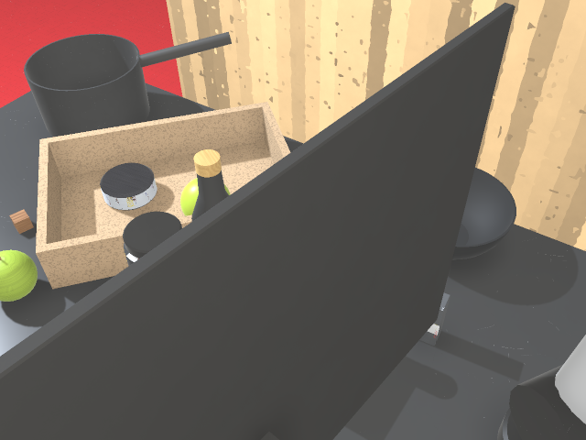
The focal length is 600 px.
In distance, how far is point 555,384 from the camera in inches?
22.54

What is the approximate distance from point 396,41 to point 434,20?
93 millimetres

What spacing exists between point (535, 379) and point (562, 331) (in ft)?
0.727

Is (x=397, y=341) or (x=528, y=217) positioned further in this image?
(x=528, y=217)

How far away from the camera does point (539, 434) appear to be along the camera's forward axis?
0.586 m

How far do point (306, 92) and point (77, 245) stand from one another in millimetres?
739

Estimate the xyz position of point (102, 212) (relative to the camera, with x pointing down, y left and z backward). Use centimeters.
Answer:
(-1.2, 30.3, -95.9)

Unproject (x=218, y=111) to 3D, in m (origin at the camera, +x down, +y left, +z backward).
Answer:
(-0.186, 0.128, -1.029)

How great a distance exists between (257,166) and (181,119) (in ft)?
0.490

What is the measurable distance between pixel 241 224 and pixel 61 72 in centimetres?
104.0

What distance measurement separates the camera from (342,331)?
0.423 meters

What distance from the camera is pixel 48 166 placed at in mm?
939

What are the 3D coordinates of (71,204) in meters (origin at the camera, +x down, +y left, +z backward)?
(-0.024, 0.356, -0.973)

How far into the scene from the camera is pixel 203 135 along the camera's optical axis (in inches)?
41.09

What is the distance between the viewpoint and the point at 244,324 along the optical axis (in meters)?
0.308

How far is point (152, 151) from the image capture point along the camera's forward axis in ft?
3.406

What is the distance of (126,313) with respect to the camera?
231mm

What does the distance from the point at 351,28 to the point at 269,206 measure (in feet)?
3.365

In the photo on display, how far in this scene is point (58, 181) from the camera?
3.244ft
